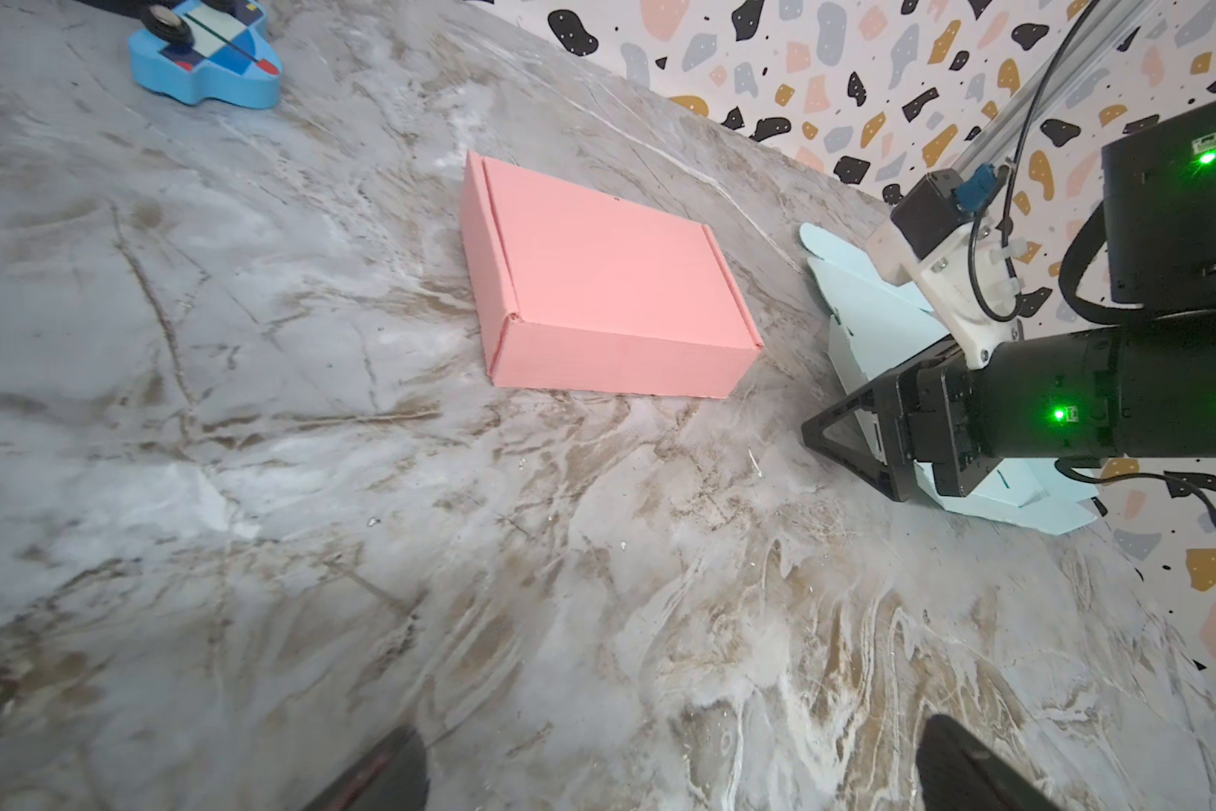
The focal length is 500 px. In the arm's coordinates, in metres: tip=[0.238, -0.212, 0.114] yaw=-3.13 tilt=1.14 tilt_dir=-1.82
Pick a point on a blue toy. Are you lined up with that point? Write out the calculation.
Blue toy: pixel (206, 54)
Spot straight below the gripper: (514, 799)
Error right in the picture ≈ -0.190 m
Error up in the picture ≈ 0.266 m
Picture right, in the arm's axes = (cos(yaw), sin(yaw)) = (cos(-3.13), sin(-3.13)) = (-1.000, -0.012)
Picture up, in the arm's axes = (-sin(yaw), cos(yaw)) = (0.012, -1.000)
Move = error right × picture right + error up × picture up = -0.190 × (-1.000, -0.012) + 0.266 × (0.012, -1.000) = (0.193, -0.264) m
Goal = tip + move = (0.238, -0.212) + (0.193, -0.264) = (0.431, -0.476) m
Length of the move = √(0.193² + (-0.264)²) = 0.327 m
Lined up (within 0.02 m)? 0.327 ≥ 0.02, so no
